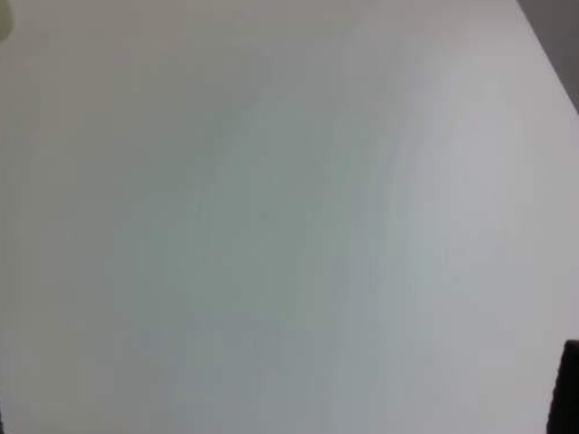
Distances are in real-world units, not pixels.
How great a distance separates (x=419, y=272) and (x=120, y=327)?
0.555 ft

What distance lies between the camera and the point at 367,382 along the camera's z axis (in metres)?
0.351

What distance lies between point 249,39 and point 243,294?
9.17 inches

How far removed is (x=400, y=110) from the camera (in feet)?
1.609

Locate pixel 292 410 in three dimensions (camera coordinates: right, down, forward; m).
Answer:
(0.002, 0.095, 0.338)

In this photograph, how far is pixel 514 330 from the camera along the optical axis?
0.378 metres

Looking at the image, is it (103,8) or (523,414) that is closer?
(523,414)

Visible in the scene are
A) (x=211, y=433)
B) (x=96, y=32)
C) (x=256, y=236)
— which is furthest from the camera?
(x=96, y=32)

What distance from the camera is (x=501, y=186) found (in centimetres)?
44.8

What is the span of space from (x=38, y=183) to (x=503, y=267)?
0.921 ft

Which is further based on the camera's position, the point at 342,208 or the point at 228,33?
the point at 228,33

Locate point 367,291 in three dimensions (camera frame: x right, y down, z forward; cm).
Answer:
(4.3, 4.2, 38.7)

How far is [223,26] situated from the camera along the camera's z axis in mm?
541

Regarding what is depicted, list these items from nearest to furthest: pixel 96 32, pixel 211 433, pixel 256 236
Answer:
1. pixel 211 433
2. pixel 256 236
3. pixel 96 32

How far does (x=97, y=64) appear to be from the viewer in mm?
501

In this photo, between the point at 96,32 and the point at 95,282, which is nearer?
the point at 95,282

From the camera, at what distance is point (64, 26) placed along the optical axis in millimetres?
527

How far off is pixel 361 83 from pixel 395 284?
176mm

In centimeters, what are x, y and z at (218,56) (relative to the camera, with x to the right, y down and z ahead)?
(-5.2, -11.8, 51.6)

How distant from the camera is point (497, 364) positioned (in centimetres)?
36.4

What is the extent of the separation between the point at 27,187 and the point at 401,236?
22.7cm

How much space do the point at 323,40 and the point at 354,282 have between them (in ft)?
0.740

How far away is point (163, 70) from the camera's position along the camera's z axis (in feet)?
1.648
